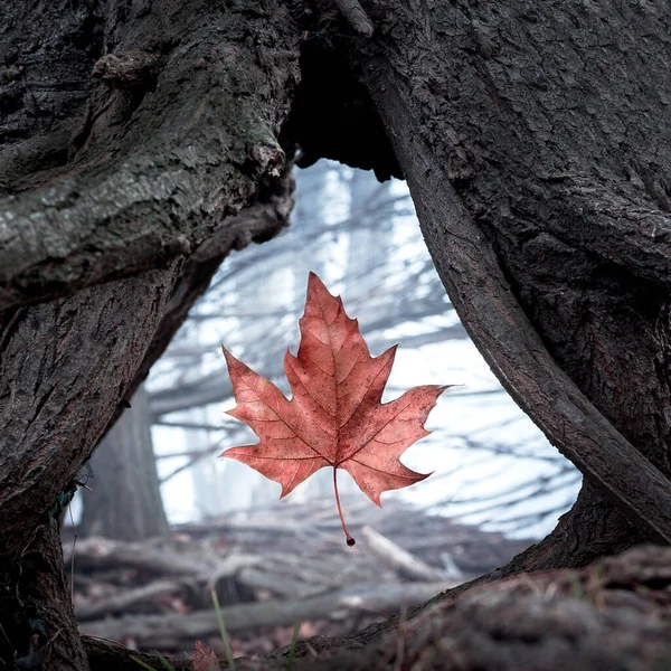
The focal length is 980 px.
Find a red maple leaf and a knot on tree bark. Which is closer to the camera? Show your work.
Red maple leaf: at (330, 407), depth ≈ 76.2 cm
Knot on tree bark: at (264, 154), depth ≈ 68.7 cm
Depths: 68.7 < 76.2
Answer: knot on tree bark
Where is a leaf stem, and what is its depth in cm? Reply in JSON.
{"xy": [340, 510], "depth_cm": 68.0}
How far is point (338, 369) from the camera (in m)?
0.755
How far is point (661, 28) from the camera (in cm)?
78.7
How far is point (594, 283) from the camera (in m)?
0.715
